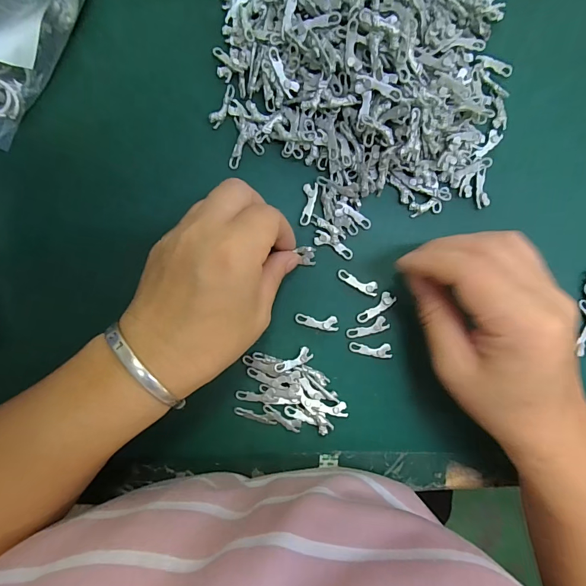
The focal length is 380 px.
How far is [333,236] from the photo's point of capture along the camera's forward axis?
0.815 ft

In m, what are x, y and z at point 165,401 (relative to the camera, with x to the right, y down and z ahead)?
(-0.063, 0.054, 0.188)

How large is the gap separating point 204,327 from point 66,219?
0.460 feet

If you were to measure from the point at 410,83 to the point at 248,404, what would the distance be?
221 millimetres

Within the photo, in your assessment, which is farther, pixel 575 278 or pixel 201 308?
pixel 575 278

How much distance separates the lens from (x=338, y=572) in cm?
15.9

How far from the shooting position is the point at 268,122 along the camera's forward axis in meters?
0.241

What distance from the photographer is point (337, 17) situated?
0.220m

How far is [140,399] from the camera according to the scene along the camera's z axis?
0.588ft

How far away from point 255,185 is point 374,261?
3.69 inches

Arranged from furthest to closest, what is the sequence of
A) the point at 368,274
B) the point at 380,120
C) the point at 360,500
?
the point at 368,274
the point at 380,120
the point at 360,500

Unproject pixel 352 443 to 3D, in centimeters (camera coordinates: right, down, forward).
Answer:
(4.0, 10.3, 25.9)

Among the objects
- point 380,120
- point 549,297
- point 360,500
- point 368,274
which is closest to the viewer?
point 549,297

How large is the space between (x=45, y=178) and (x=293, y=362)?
0.199m

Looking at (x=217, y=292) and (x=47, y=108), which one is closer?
(x=217, y=292)

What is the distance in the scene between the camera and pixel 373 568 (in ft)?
0.537

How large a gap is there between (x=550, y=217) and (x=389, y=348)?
0.143 metres

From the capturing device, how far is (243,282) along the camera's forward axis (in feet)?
0.603

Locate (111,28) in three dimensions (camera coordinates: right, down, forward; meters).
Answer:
(-0.114, -0.166, 0.239)

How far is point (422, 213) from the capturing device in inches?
10.00

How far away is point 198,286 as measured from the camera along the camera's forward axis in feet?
0.586

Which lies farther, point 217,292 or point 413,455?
point 413,455

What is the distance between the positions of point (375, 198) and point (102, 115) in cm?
18.3
